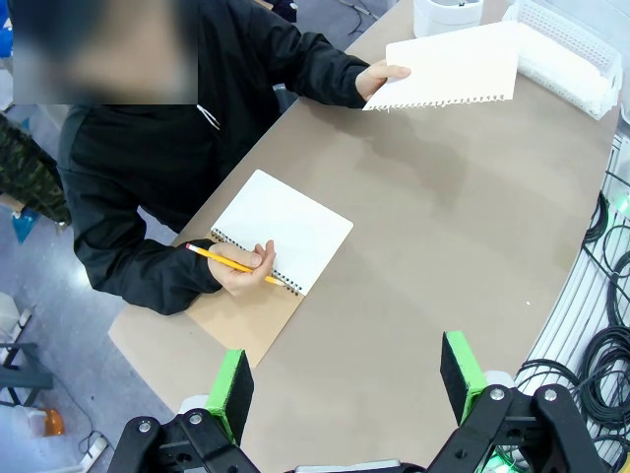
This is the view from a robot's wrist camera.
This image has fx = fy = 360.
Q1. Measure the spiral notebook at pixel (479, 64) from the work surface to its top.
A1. 245 millimeters.

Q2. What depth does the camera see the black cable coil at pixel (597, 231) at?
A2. 611 millimeters.

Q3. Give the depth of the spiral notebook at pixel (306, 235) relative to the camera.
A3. 579 millimeters.

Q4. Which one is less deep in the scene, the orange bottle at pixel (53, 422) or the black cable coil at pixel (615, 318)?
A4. The black cable coil.

